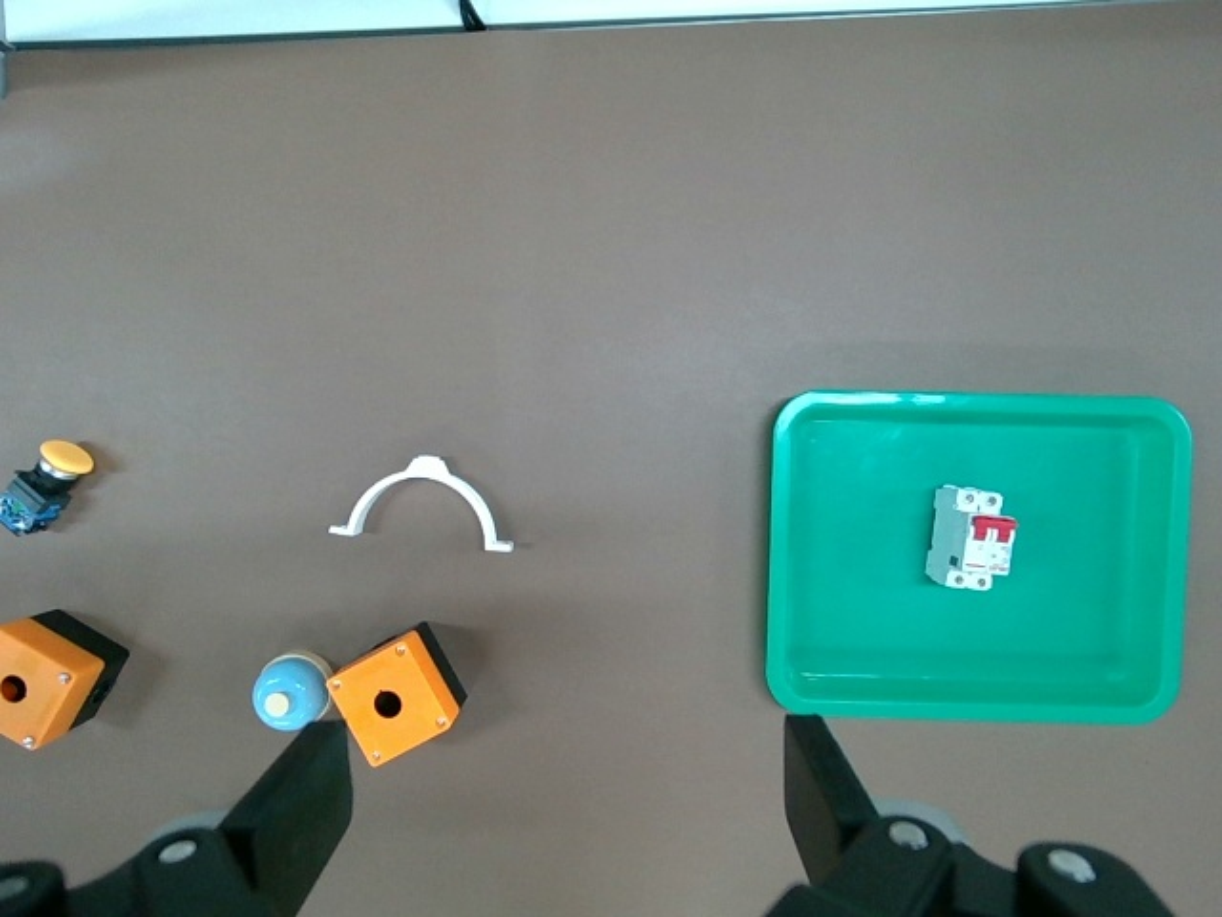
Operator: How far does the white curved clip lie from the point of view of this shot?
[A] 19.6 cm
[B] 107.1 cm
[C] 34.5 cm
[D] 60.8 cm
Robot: D
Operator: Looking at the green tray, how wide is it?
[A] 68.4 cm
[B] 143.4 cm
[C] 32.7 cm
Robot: C
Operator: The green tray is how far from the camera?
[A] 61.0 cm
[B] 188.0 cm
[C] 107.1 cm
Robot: A
